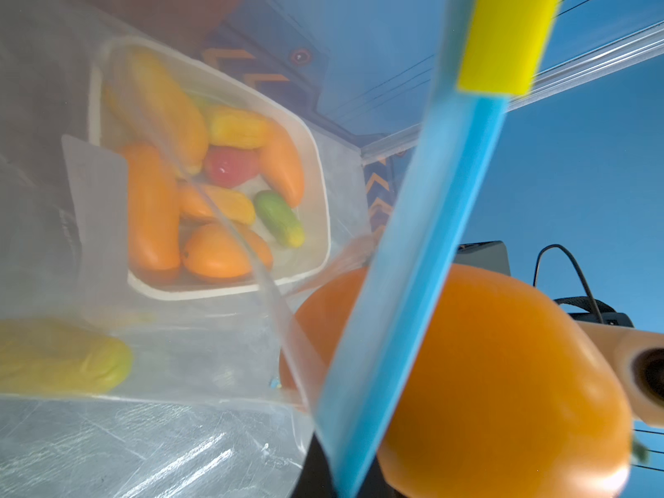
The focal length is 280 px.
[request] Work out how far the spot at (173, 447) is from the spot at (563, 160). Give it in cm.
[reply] approx 92.0 cm
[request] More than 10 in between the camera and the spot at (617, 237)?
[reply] yes
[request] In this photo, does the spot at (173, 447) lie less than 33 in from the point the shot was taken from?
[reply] yes
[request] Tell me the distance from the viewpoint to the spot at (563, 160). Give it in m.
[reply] Maybe 0.650 m.
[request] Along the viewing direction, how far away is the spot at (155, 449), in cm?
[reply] Estimated at 33.9 cm.
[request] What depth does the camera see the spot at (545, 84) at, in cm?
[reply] About 64.4 cm.
